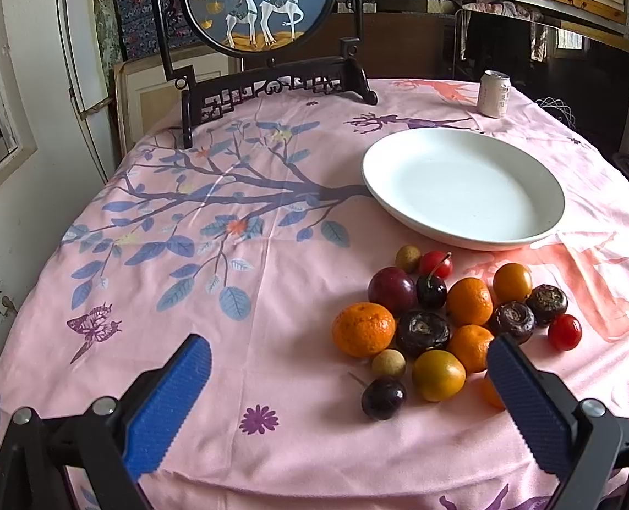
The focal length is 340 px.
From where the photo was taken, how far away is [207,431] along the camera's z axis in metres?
0.207

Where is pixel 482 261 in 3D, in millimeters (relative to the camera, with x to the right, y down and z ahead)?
(165, 8, 304)

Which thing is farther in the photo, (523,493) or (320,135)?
(320,135)

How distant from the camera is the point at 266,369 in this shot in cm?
24.7

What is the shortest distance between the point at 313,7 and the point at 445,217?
0.500 metres

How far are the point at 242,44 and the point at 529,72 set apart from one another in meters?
1.173

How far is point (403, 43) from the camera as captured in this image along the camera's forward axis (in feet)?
3.603

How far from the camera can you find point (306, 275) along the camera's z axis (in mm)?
314

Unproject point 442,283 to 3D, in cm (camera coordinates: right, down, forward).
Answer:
(10.5, 2.4, 26.4)

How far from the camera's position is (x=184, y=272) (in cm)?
32.8

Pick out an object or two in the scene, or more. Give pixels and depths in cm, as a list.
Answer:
- empty white plate [463,188]: 38.6 cm
- drink can [494,94]: 53.9 cm

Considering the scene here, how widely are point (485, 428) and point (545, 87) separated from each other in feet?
4.783

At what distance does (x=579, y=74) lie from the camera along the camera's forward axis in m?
0.963

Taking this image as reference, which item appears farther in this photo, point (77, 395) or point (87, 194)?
point (87, 194)

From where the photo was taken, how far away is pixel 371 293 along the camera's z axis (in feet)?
0.877

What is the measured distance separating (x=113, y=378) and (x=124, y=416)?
0.729 feet

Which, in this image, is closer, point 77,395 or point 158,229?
point 77,395

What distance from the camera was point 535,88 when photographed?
1059 millimetres
